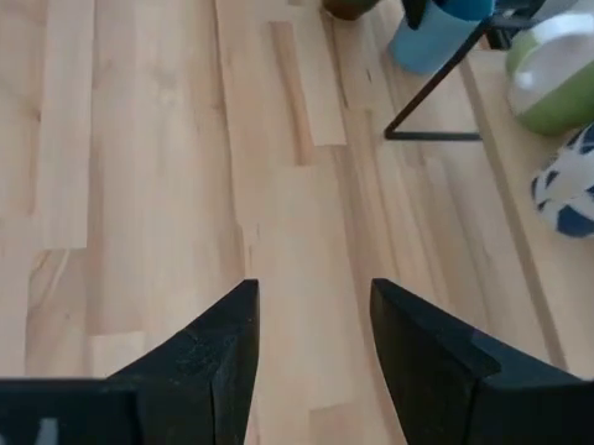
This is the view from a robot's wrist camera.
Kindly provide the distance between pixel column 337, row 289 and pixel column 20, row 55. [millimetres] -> They're about 404mm apart.
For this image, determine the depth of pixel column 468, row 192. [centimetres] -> Roughly 48.6cm.
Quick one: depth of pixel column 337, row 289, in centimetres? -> Close to 40.2cm.
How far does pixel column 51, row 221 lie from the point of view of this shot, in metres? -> Its depth is about 0.355m.
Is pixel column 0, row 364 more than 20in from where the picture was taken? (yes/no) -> no
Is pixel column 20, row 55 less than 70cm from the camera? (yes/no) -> yes
